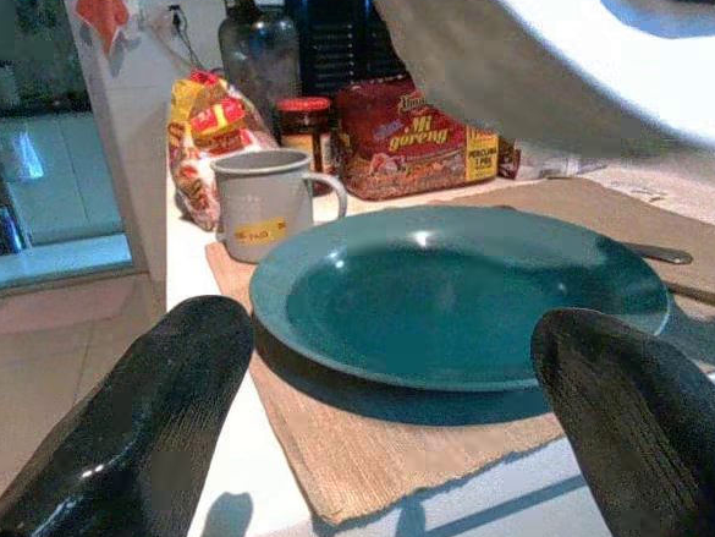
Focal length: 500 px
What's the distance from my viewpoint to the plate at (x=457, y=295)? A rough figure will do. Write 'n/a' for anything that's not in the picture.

325 millimeters

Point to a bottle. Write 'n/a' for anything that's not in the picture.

(x=258, y=38)

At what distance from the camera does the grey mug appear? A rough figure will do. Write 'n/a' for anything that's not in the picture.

387 millimeters

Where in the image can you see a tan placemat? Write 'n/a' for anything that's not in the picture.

(x=359, y=440)

